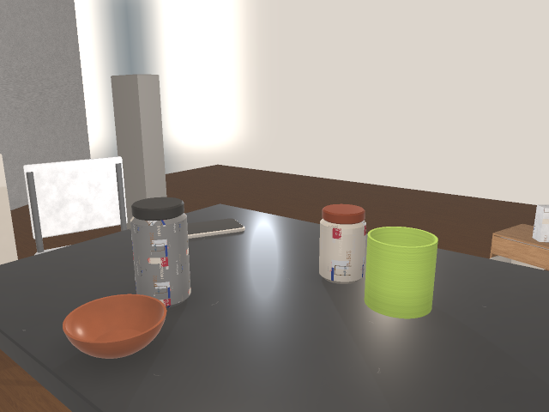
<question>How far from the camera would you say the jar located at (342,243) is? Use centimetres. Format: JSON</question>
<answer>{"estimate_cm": 62.6}</answer>
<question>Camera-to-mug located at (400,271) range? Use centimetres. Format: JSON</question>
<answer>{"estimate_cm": 53.7}</answer>
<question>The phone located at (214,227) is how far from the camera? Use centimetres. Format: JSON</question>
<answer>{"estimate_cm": 88.2}</answer>
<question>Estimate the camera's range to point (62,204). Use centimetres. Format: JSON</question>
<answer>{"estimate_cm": 196.2}</answer>
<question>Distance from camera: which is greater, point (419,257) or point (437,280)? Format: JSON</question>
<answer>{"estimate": "point (437,280)"}</answer>
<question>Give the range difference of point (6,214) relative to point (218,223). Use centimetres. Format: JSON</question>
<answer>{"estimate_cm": 142.0}</answer>
